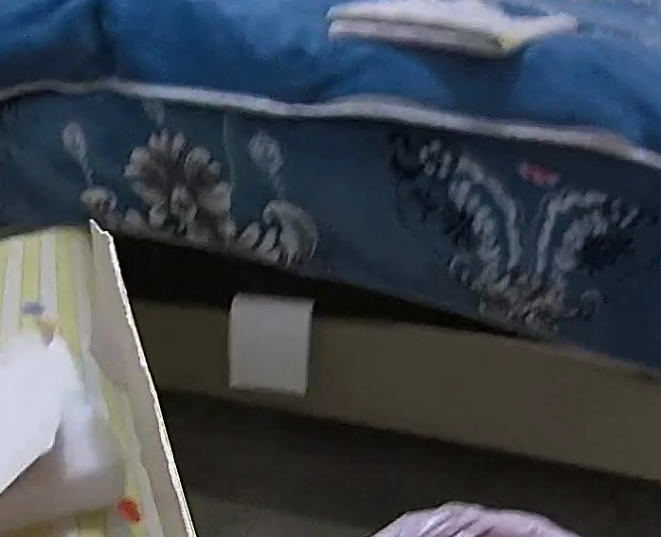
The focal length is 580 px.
What's the depth to the spot at pixel (275, 126)?

448 millimeters

what's the gap in depth from the spot at pixel (656, 156) to the spot at pixel (212, 390)

247 millimeters

What distance is the spot at pixel (582, 309) from the camera at?

480 millimeters

I want to know how far the spot at pixel (474, 205) is from the camera.

457 millimeters

